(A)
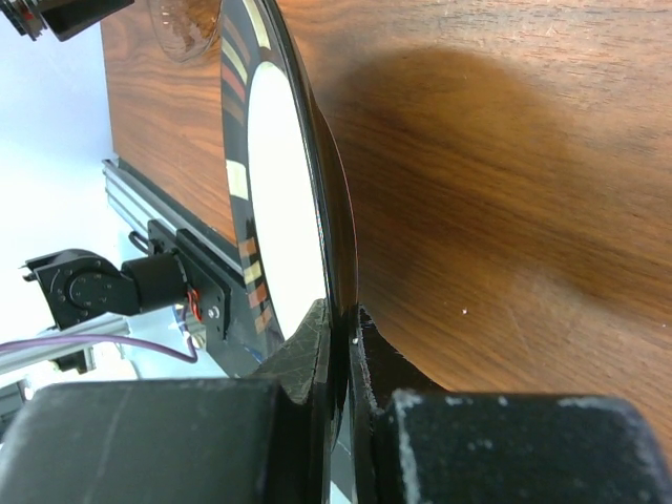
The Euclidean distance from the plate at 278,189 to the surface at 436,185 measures 8.6 centimetres.
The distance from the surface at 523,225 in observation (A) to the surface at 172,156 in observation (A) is 40.1 centimetres.
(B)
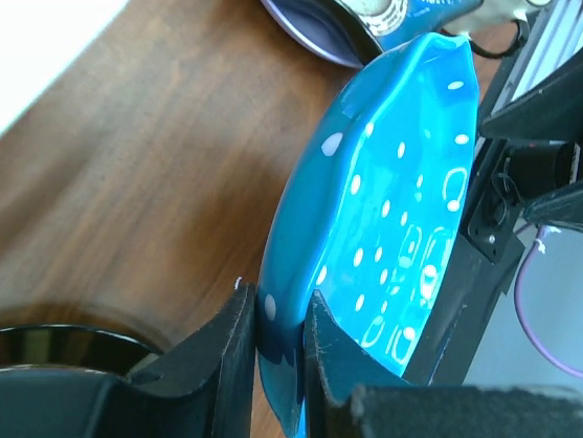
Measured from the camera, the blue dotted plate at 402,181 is 21.4 centimetres away.
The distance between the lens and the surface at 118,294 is 25.8 centimetres.
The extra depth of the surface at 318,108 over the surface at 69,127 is 8.9 centimetres.
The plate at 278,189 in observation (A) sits 22.6 centimetres from the camera.
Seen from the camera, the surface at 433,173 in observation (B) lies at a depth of 23.6 centimetres.
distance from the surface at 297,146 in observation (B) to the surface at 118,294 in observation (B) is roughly 16.7 centimetres
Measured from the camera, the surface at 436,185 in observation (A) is 22.6 centimetres away.
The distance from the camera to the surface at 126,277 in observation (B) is 26.0 centimetres.
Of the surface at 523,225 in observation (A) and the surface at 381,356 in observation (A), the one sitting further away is the surface at 523,225 in observation (A).
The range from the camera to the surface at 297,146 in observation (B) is 32.2 centimetres.
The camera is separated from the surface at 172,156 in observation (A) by 46.6 centimetres.
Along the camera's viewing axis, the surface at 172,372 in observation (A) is 64.9 centimetres out.
